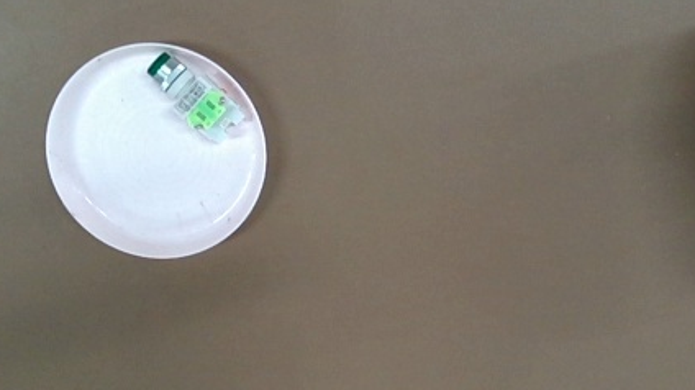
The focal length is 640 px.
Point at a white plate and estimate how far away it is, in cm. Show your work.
Position in the image: (156, 190)
Edge pixels: (46, 150), (264, 150)
Apparent size = 264 - 46 = 218 px
Real size ≈ 18.5 cm
Distance from the camera = focal length × real size / apparent size = 640 × 18.5 / 218 = 54.3 cm
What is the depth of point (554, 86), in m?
0.54
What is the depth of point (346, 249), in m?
0.57
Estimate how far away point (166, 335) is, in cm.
59.3
